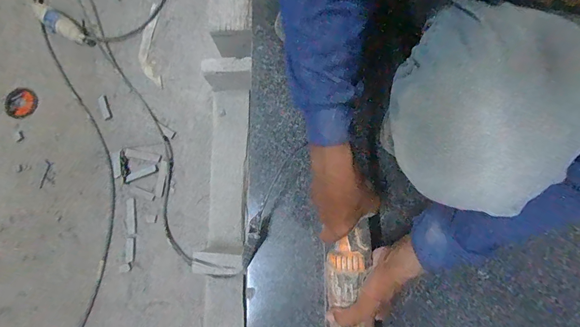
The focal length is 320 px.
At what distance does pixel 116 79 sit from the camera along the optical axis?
0.815 m

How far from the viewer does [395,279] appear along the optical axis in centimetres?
40.4

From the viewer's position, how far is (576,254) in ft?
1.752

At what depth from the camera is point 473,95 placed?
196 mm

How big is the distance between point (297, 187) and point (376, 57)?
0.322 m

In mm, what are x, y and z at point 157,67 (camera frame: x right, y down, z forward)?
(-340, -246, 826)

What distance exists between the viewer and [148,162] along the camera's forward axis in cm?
77.7

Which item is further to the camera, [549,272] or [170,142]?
[170,142]

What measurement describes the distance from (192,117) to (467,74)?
27.54 inches

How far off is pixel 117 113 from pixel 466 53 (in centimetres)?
80.8

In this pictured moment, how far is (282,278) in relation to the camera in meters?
0.577

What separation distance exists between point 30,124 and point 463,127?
96.8 cm

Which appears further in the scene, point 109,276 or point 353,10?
point 109,276

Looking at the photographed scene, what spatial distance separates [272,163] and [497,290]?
447 mm

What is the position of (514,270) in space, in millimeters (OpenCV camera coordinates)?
(383, 181, 547)

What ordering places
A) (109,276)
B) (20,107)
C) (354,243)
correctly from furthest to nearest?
1. (20,107)
2. (109,276)
3. (354,243)

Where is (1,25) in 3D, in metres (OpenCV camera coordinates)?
(-0.831, -0.398, 0.927)

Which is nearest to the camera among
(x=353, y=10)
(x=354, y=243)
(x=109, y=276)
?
(x=353, y=10)

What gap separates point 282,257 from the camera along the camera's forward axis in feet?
1.912

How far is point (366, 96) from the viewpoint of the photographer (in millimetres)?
341

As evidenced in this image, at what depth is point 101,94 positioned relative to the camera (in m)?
0.804

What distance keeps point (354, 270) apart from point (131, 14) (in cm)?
84.5
